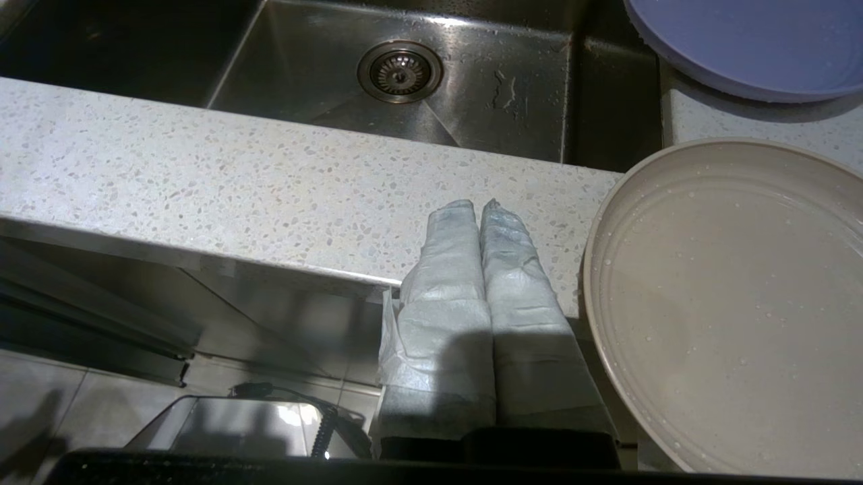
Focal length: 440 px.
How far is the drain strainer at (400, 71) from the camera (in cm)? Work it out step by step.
True span ≈ 11.8 cm
Endpoints: (358, 71), (441, 71)
Span in the image = 441 - 358 = 83 px
Distance from the camera = focal length × true span / span in the image = 440 × 11.8 / 83 = 62.6 cm
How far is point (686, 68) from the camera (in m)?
0.292
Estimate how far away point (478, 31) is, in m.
0.642
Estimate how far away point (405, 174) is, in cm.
27.5
